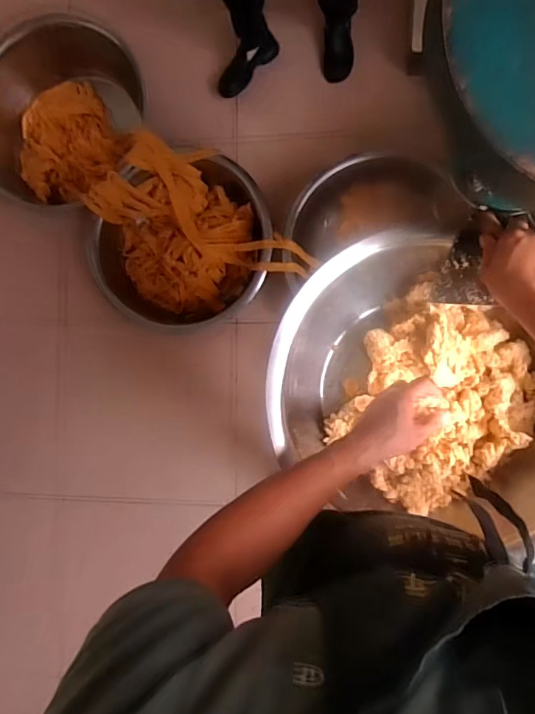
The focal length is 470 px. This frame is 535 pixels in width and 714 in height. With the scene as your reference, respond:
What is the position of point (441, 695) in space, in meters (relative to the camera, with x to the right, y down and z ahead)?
(0.100, 0.193, 0.266)

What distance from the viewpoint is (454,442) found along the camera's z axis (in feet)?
2.292

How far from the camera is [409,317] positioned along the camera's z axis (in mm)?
733

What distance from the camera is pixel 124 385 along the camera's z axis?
169.6 cm

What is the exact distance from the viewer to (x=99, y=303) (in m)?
1.609

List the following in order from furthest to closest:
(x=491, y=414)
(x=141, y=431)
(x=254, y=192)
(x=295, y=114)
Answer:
(x=141, y=431) > (x=295, y=114) > (x=254, y=192) > (x=491, y=414)

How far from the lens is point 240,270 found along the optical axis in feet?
4.772

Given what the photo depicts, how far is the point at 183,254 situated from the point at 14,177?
0.623m

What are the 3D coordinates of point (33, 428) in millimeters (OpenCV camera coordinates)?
(-792, 241, 1580)

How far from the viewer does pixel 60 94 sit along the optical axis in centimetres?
146.7

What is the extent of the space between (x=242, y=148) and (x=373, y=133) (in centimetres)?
43.9

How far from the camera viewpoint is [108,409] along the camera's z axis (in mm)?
1689

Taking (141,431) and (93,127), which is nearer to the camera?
(93,127)

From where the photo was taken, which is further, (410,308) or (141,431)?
(141,431)

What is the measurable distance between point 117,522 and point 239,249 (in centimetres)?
118.5

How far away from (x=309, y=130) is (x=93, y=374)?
110.9cm

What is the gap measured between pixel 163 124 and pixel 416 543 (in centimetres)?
146.9

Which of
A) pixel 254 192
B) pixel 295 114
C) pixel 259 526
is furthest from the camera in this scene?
pixel 295 114

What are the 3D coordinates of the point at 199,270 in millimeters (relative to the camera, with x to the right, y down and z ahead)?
(-210, -266, 1435)

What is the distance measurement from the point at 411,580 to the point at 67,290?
1.490 metres

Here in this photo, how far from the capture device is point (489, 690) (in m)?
0.267

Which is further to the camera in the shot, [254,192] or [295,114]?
[295,114]

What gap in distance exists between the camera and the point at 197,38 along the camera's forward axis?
139.4cm
